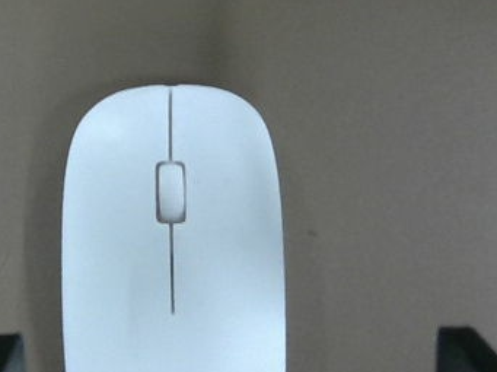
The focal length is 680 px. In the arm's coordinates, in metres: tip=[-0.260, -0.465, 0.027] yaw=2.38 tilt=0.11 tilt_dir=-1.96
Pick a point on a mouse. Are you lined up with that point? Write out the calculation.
Mouse: at (171, 234)
Going straight down, the gripper lands at: (224, 322)
Offset right in the image ≈ -0.013 m
Offset up in the image ≈ 0.024 m
Image right, in the arm's axes = (cos(yaw), sin(yaw)) = (cos(2.38), sin(2.38)) = (-0.724, 0.690)
Image up, in the arm's axes = (-sin(yaw), cos(yaw)) = (-0.690, -0.724)
Move = offset right × image right + offset up × image up = -0.013 × (-0.724, 0.690) + 0.024 × (-0.690, -0.724) = (-0.007, -0.026) m
Goal = tip + move = (-0.260, -0.465) + (-0.007, -0.026) = (-0.267, -0.491) m
Distance to move = √((-0.007)² + (-0.026)²) = 0.027 m
Lined up (within 0.02 m)? 0.027 ≥ 0.02, so no
